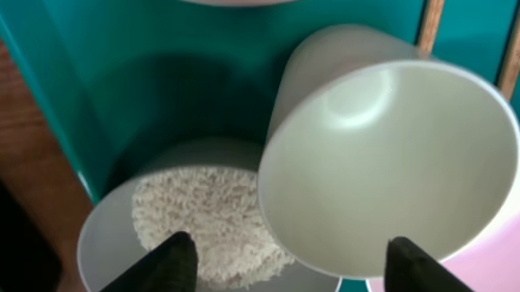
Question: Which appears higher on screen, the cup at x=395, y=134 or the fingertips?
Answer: the cup at x=395, y=134

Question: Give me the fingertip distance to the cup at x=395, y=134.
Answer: 9.6cm

